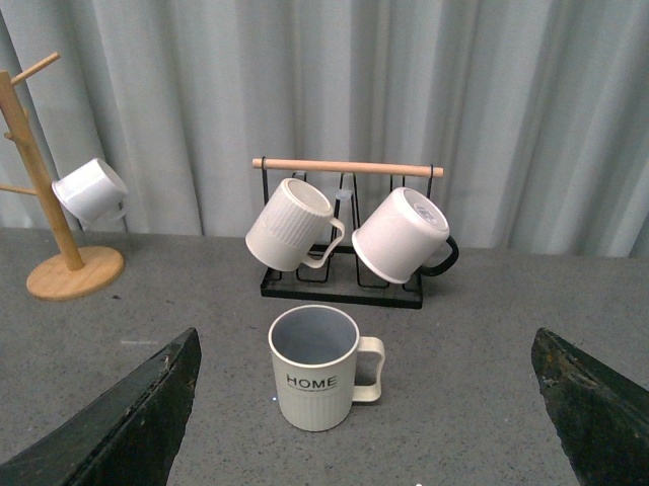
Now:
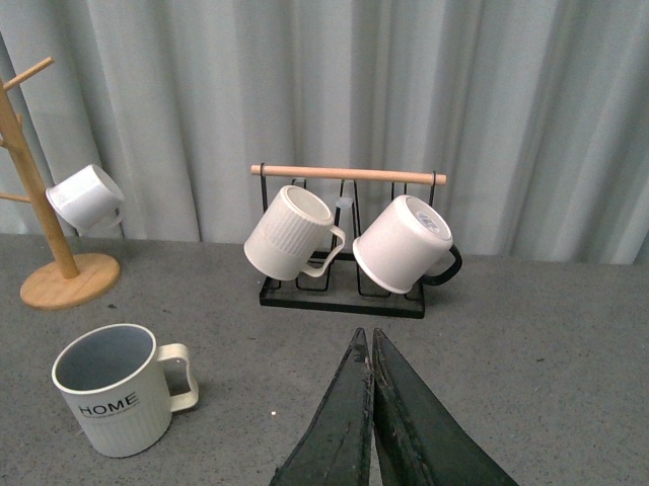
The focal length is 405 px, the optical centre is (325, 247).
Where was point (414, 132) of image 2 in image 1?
[412, 126]
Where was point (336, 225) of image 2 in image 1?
[335, 217]
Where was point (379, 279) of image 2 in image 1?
[378, 270]
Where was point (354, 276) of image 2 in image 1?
[353, 269]
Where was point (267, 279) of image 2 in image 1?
[268, 271]
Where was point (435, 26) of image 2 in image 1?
[433, 22]
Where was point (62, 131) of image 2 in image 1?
[67, 125]
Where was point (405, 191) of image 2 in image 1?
[403, 184]
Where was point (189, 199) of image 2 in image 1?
[191, 193]
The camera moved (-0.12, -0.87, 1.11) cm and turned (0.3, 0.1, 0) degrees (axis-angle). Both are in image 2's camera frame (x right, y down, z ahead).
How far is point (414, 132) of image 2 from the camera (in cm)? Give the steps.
In image 1: (412, 126)
Lens distortion: small
Corrected for the turn = (412, 126) rotated by (-0.3, -0.1, 0) degrees = (411, 128)
Shift in y = 128 − 132 = -4 px, too small to triangulate
Estimated depth ≈ 60.3 cm
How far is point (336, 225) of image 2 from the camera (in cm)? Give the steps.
In image 1: (335, 217)
Lens distortion: small
Corrected for the turn = (335, 217) rotated by (-0.3, -0.1, 0) degrees = (334, 219)
Shift in y = 219 − 225 = -6 px, too small to triangulate
Estimated depth ≈ 52.6 cm
